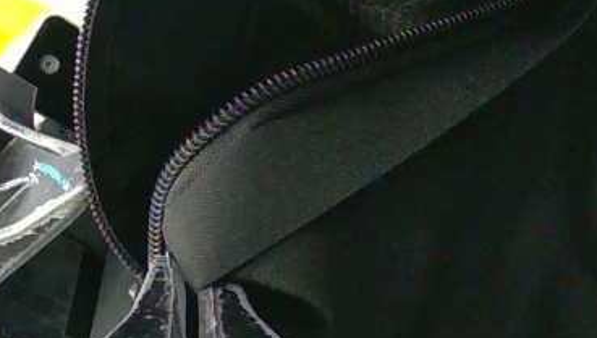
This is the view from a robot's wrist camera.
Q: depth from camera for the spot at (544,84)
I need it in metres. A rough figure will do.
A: 0.23 m
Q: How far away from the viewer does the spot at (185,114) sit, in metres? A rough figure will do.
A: 0.18 m
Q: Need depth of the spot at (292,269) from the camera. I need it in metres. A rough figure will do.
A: 0.17 m
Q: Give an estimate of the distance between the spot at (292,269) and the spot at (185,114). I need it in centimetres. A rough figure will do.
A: 5 cm
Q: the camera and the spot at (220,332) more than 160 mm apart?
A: No
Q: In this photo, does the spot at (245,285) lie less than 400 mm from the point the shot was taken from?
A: Yes
